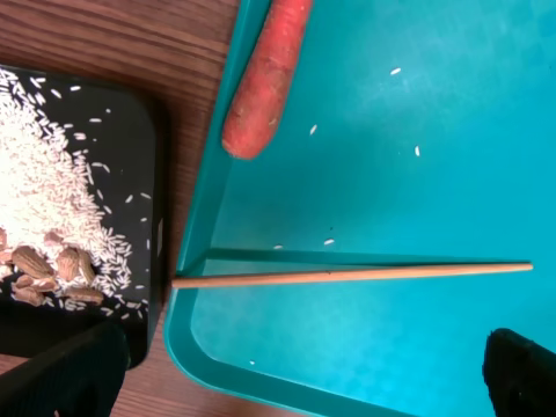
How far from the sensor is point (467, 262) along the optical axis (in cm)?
24.6

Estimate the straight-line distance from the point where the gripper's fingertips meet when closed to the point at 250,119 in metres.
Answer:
0.136

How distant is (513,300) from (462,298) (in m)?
0.036

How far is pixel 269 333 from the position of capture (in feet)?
0.928

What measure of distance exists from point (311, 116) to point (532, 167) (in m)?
0.140

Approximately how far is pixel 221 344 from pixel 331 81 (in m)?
0.206

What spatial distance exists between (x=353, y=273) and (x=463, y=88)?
13.6 cm

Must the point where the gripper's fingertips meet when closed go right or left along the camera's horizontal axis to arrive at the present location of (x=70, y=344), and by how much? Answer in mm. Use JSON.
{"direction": "left", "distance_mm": 50}

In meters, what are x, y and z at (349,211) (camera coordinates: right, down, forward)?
(0.046, 0.002, 0.241)

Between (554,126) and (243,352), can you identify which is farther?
(243,352)

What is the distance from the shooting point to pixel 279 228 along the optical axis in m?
0.251

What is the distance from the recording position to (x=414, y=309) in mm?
264

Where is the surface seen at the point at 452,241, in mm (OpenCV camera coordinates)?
(116, 22, 242)

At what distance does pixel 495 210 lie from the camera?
23.1 centimetres

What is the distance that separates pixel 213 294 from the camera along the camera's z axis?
0.905 ft

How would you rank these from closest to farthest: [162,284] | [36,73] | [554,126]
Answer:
[554,126] → [36,73] → [162,284]

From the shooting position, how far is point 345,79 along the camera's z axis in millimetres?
213

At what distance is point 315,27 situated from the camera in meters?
0.206

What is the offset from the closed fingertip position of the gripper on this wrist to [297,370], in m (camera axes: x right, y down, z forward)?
(0.009, 0.093, 0.199)

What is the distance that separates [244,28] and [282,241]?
13.1 cm

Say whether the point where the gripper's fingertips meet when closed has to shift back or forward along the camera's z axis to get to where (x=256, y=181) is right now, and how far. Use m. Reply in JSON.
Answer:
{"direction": "forward", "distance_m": 0.146}

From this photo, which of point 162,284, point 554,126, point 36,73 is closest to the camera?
point 554,126

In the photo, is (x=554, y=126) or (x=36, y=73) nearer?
(x=554, y=126)

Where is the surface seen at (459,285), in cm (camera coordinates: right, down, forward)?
(12.6, 5.4, 25.3)

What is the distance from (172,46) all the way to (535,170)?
0.759ft

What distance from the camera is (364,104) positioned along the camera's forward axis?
217 mm

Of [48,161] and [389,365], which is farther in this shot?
[389,365]
